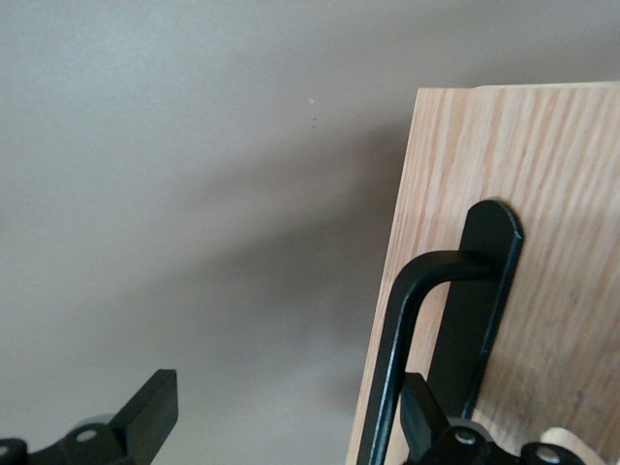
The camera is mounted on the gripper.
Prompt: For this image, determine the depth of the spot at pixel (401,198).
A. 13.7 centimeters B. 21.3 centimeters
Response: B

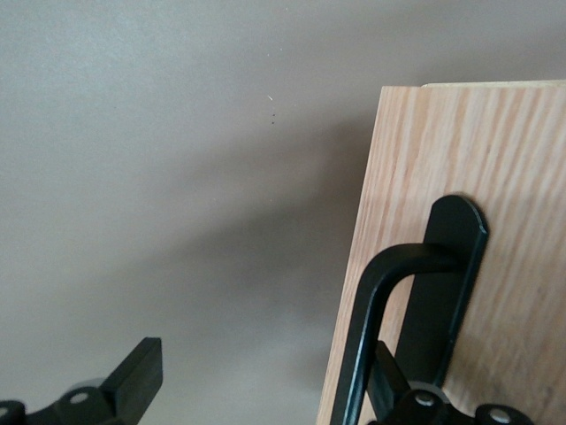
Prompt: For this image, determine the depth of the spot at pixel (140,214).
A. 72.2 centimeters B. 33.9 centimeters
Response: B

